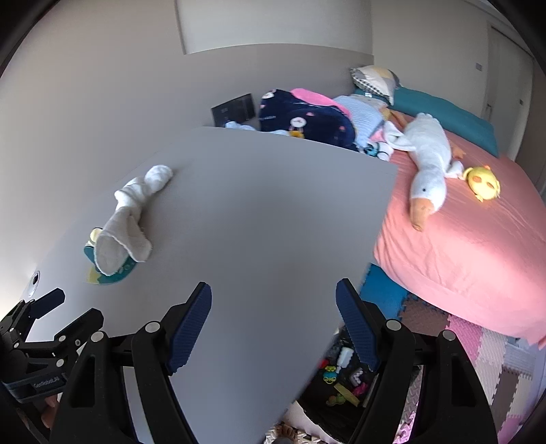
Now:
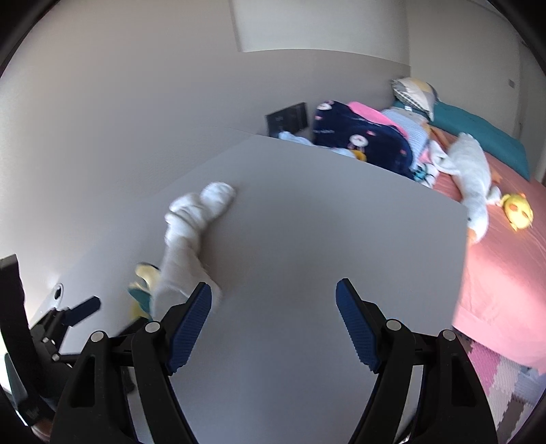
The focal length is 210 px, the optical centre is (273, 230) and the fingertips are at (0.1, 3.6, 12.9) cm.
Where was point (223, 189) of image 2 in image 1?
[162, 170]
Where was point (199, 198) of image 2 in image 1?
[142, 179]
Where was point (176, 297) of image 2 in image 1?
[116, 247]
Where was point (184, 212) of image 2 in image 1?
[129, 189]
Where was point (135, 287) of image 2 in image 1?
[87, 244]
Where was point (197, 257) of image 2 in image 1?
[136, 223]
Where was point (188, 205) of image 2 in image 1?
[132, 183]
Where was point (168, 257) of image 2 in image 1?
[111, 219]
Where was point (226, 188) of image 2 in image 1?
[164, 169]
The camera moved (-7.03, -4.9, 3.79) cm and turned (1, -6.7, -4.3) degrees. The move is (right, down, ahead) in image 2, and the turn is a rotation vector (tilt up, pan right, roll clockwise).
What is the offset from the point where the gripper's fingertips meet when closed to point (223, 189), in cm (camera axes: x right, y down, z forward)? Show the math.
Same point in image 1: (162, 170)
Lens distortion: too large to triangulate
Depth by eye: about 28.9 cm
Right of the camera: about -7.1 cm
Down from the camera: about -5.9 cm
Offset = (right, down, depth) - fingertips = (-7.1, -5.9, 28.9) - (0.1, 3.6, 12.9) = (-7.2, -9.5, 16.0) cm
Between the fingers? no
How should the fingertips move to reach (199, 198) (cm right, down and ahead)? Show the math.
Same point in image 1: (142, 179)
Lens distortion: too large to triangulate
Depth by eye: about 27.2 cm
Right of the camera: about -10.2 cm
Down from the camera: about -4.4 cm
Offset = (right, down, depth) - fingertips = (-10.2, -4.4, 27.2) - (0.1, 3.6, 12.9) = (-10.3, -8.0, 14.3) cm
Between the fingers? no
